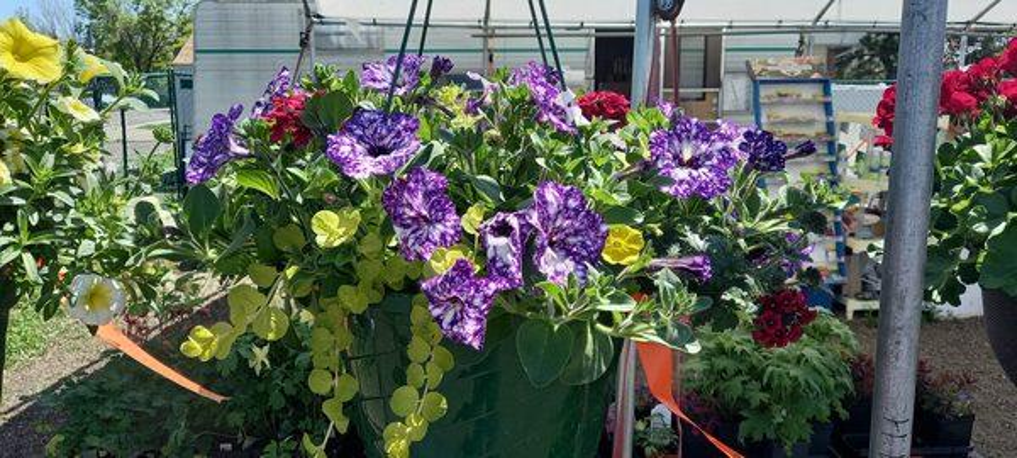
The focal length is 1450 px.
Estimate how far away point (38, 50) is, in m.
1.89
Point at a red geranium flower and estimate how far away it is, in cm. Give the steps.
Pixel: (782, 318)
Edges: (756, 341), (804, 297)
Size in pixels = √((804 - 756)² + (341 - 297)²) = 65 px
Physical size ≈ 8.4 cm
Depth = focal length · physical size / size in pixels = 1450 · 8.4 / 65 = 187.4 cm
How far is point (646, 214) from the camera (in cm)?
170.5
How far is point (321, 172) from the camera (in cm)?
159.9
